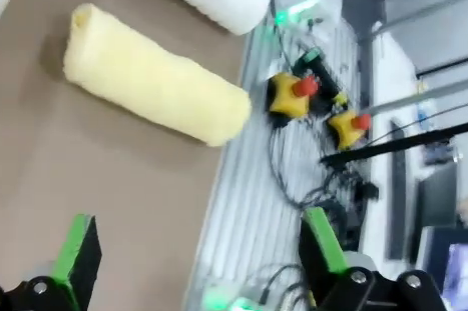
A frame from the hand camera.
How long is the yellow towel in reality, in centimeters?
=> My estimate is 21.4 cm.
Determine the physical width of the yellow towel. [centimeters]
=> Approximately 7.4 cm.
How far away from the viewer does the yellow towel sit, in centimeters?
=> About 35.9 cm from the camera.
